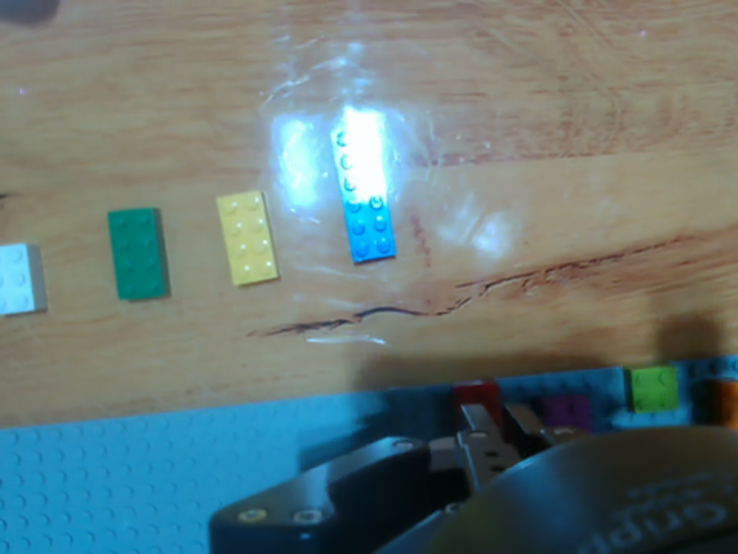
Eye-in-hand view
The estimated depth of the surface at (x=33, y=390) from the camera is 26.4 centimetres.
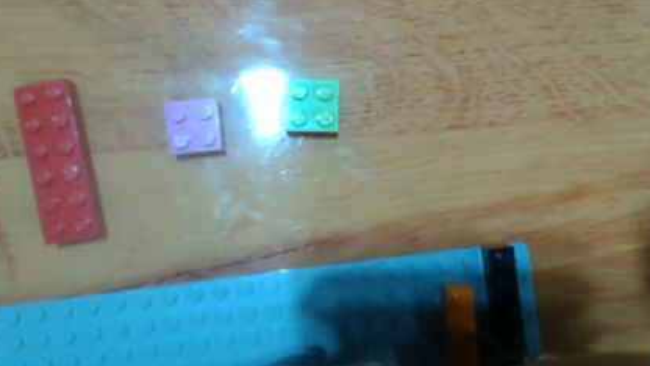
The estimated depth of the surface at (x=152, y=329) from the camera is 21.7 centimetres.
